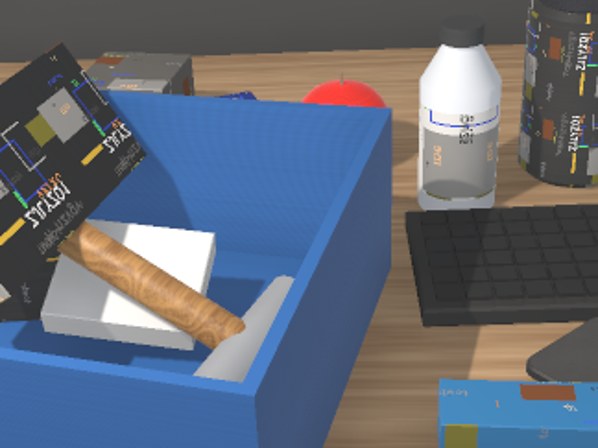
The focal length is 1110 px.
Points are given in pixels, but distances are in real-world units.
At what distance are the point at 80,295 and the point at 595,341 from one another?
1.033 ft

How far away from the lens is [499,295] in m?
0.717

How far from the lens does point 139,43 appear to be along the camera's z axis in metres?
1.144

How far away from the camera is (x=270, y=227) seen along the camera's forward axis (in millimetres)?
785

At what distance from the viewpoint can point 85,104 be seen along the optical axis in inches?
28.55

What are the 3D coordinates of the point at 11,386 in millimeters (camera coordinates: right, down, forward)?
(-135, 76, 513)

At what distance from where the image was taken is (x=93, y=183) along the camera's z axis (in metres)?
0.693

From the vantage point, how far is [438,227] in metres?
0.794

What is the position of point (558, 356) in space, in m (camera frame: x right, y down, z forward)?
(0.154, 0.079, 0.675)

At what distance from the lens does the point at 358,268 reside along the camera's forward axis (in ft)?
2.203

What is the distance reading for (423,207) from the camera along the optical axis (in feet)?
2.792

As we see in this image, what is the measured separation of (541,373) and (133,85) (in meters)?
0.430

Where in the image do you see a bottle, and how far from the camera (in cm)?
(458, 120), 79.8 cm
